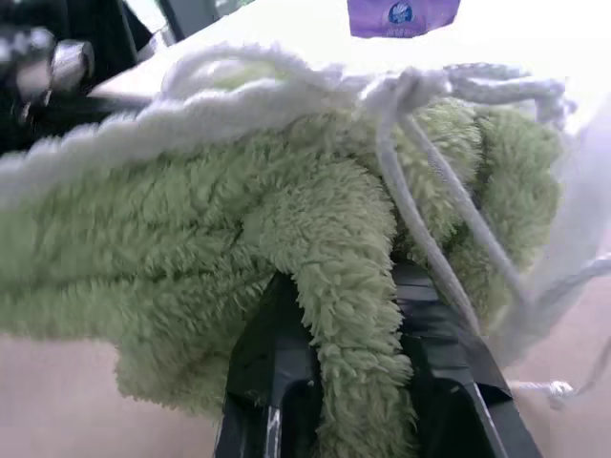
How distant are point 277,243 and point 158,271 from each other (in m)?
0.026

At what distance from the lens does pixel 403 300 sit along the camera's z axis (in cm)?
6.4

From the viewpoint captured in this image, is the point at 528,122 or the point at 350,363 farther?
the point at 528,122

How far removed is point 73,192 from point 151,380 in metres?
0.043

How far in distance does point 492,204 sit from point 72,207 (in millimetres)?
89

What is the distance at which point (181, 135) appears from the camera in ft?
0.240

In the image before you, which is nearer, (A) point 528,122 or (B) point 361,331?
(B) point 361,331

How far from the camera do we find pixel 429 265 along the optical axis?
81 millimetres

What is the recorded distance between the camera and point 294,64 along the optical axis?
0.070 meters

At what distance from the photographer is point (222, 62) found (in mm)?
77

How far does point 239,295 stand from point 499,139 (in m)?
0.066

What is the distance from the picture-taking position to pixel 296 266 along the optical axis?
0.066 metres

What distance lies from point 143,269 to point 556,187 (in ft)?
0.299

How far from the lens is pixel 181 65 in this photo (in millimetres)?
78

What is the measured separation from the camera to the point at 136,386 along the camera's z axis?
82 mm

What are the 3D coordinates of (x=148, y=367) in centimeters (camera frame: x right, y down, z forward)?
(-3.2, 3.0, 8.0)

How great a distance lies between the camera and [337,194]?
6.9cm

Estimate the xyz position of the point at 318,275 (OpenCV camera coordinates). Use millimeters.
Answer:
(3, 8, 61)

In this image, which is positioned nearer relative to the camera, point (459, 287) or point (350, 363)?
point (350, 363)

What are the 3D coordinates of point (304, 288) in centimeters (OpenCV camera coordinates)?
(0.1, 1.0, 6.3)
